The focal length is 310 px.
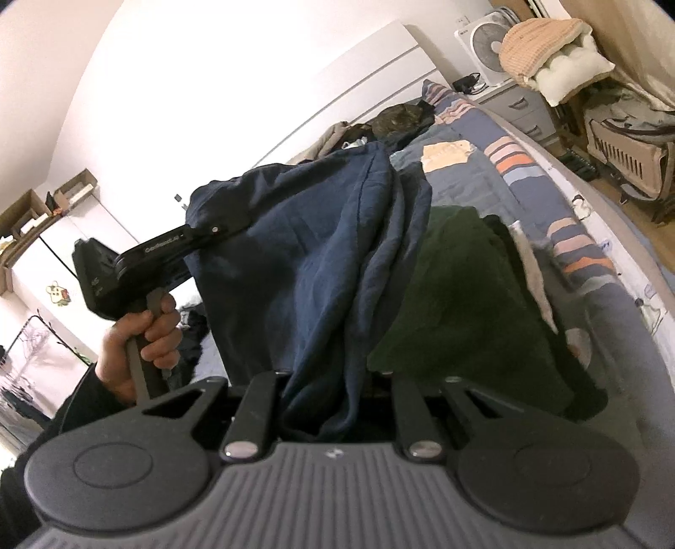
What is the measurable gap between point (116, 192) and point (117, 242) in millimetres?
484

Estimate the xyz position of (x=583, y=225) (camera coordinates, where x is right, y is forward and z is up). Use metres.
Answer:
(0.402, 0.381, 0.092)

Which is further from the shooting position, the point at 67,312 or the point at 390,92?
the point at 67,312

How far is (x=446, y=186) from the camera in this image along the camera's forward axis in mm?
695

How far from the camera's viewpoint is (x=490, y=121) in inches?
31.03

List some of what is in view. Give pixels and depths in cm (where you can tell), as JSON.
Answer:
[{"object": "navy blue sweatshirt", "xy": [312, 262]}, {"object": "dark green garment", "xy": [464, 296], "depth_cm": 23.4}]

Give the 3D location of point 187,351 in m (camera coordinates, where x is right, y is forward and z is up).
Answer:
(-0.512, 0.992, -0.242)

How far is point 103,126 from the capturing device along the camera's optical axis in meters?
1.87

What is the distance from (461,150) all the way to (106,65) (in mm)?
2616

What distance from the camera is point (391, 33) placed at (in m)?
1.32

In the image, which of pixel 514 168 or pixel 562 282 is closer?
pixel 562 282

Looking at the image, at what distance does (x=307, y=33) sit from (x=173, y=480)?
2.03m

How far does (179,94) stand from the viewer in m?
1.70

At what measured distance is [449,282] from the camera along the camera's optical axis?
0.25 meters

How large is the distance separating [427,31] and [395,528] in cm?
200.2

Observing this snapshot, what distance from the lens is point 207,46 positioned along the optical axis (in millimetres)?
1471

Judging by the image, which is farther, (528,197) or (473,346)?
(528,197)

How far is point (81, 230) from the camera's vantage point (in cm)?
217.6
